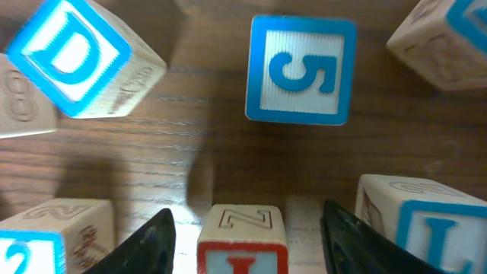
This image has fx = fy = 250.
[request] As the camera sees it, on which side, right or left, is the blue-bordered cube at (301, 58) free to be touched without a sideways swipe also catching the wooden cube at (424, 215)?
[reply] Left.
[request] Scanning upward from the bottom edge of the image, which of the wooden cube at (424, 215) or the block at (77, 49) do you hit first?
[reply] The wooden cube.
